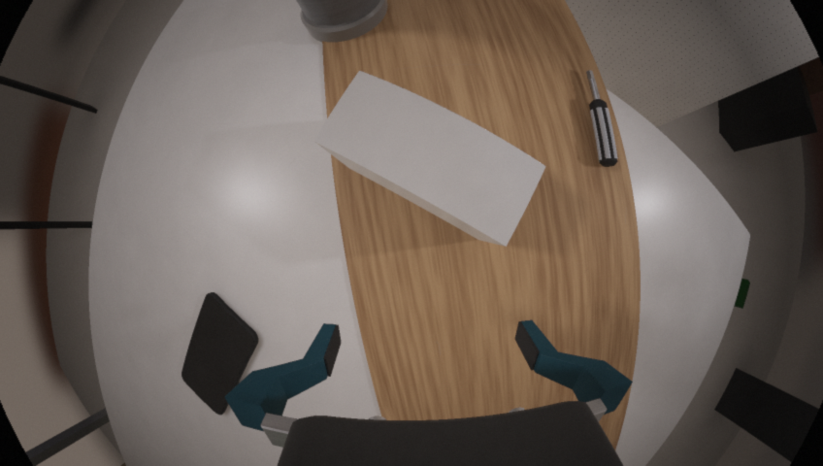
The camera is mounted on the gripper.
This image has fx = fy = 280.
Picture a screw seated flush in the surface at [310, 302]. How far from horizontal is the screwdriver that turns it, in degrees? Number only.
90

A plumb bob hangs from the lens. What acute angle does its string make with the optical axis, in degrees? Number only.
3

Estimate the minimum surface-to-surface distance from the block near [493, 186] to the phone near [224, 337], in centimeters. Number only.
18.3

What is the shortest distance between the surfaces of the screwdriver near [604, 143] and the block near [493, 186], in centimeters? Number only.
9.5

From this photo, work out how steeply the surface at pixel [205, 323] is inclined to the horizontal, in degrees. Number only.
0

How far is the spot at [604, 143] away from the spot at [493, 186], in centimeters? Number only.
14.9

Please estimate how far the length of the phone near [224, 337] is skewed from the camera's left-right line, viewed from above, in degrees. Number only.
55

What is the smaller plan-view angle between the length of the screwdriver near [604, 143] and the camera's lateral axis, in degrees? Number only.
87

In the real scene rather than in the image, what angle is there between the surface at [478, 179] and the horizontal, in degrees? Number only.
0

